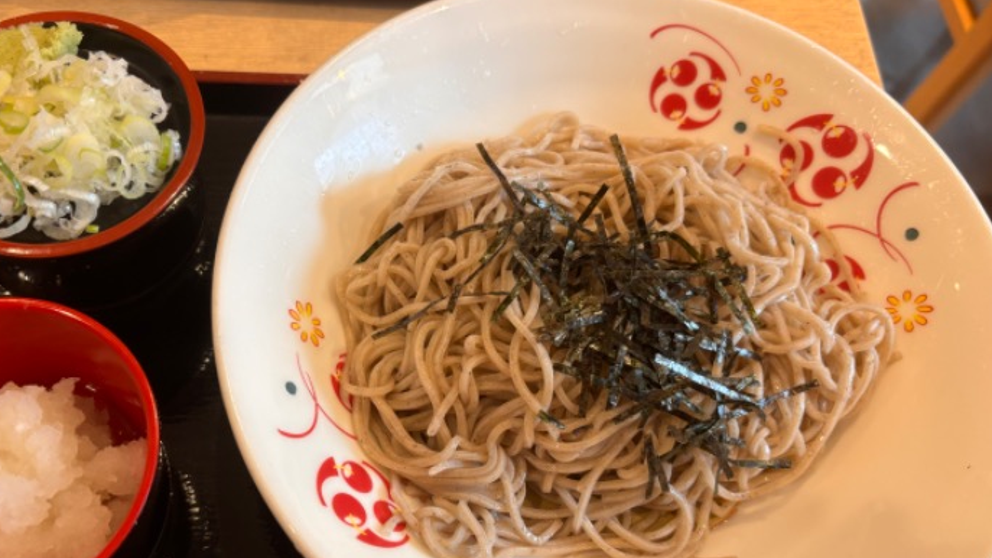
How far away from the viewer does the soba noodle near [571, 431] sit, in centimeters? 31.0
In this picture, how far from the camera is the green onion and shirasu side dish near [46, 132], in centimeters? 31.3
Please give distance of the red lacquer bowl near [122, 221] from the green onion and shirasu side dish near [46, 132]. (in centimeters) 3.3
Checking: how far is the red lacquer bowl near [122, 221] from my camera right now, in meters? 0.314
